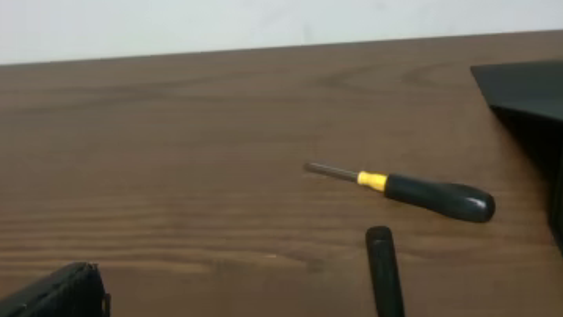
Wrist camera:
**Side of the screwdriver at (461, 201) with respect to the end effector: left or right?**
right

